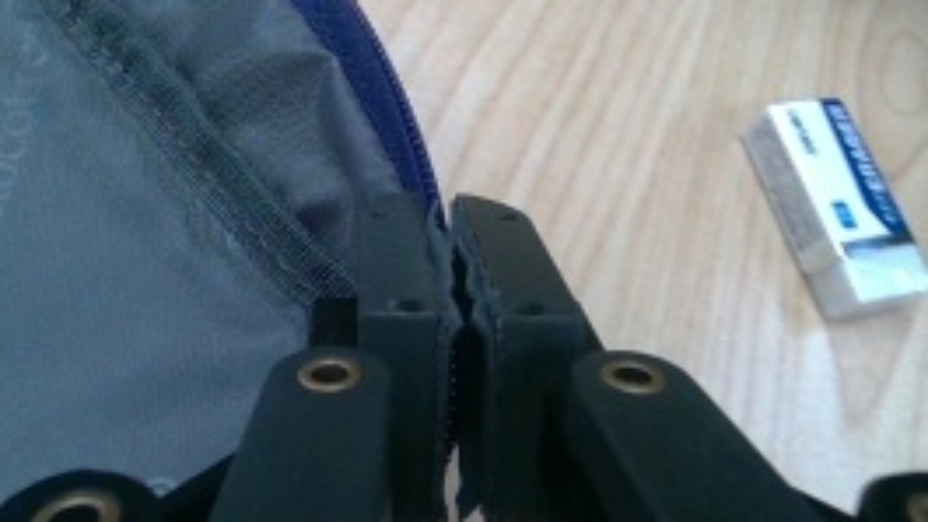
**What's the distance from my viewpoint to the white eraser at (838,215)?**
Estimated at 14.2 cm.

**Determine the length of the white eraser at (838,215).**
Best guess, 4.3 cm.

